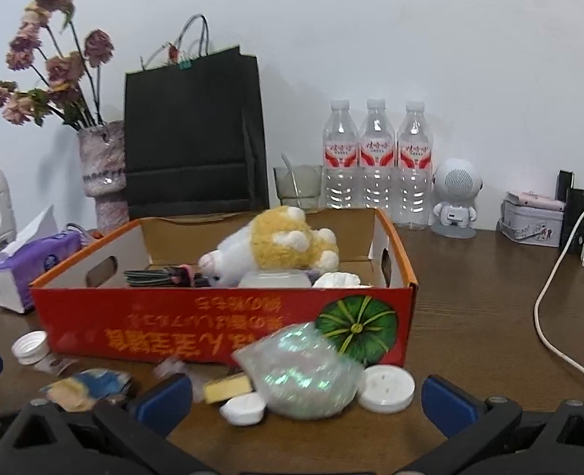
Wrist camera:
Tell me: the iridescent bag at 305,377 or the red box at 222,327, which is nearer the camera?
iridescent bag
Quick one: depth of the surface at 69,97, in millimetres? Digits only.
544
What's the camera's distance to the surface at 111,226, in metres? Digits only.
0.680
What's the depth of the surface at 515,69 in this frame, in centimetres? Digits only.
50.3
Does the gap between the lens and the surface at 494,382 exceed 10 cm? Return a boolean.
True
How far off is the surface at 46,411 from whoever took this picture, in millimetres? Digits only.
66
